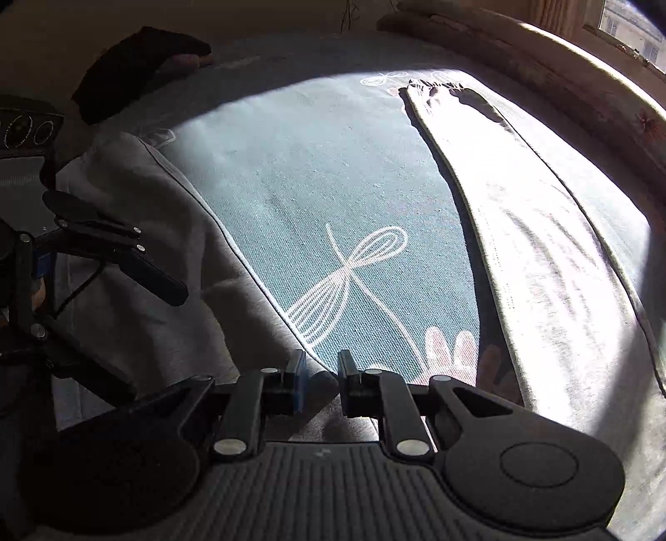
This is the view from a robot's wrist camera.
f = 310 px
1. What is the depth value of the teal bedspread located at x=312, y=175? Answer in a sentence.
Measured from the camera, the teal bedspread located at x=312, y=175 is 0.289 meters away.
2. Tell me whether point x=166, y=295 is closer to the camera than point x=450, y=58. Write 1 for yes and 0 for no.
1
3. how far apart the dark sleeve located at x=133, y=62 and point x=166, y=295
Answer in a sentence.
distance from the dark sleeve located at x=133, y=62 to point x=166, y=295 is roughly 0.600 meters
